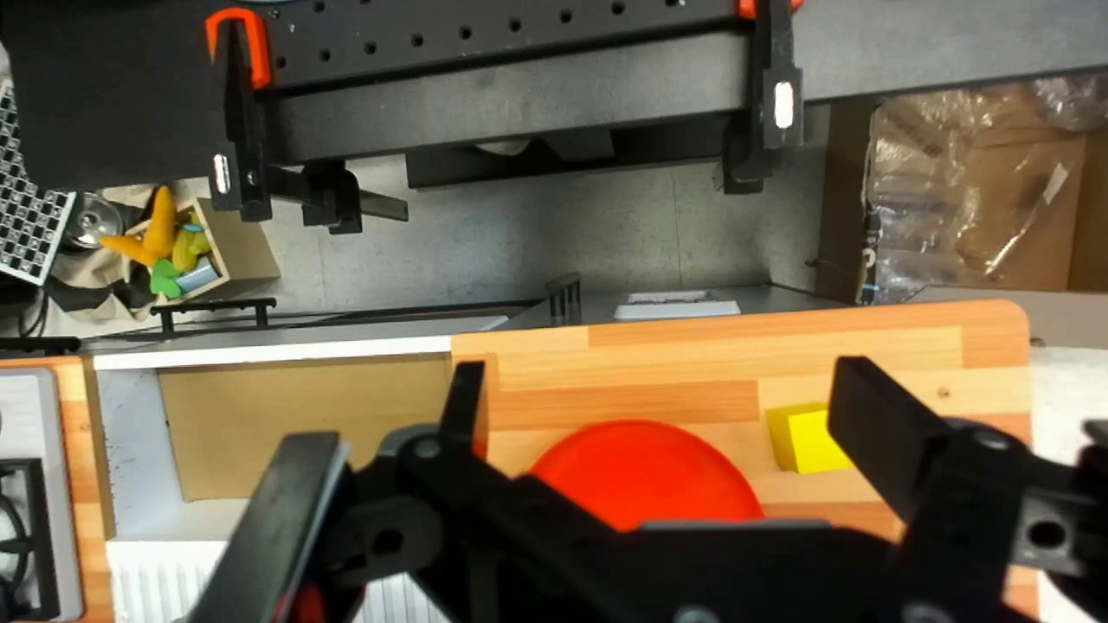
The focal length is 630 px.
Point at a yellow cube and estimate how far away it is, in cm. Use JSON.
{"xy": [809, 452], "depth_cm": 42.6}
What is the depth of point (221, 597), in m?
0.08
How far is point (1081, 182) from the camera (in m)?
1.09
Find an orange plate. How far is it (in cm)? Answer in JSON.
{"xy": [636, 470], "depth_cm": 46.9}
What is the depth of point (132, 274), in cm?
112.7
